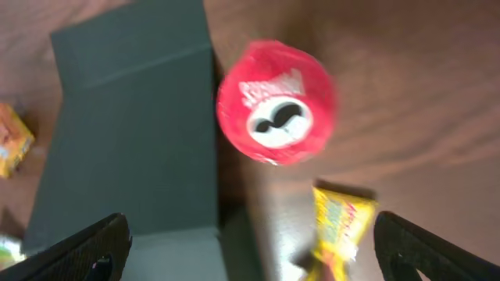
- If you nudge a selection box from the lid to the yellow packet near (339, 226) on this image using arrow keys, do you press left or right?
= right
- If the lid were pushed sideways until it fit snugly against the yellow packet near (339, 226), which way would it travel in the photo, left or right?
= right
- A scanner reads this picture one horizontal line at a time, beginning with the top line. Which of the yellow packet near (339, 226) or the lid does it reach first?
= the lid
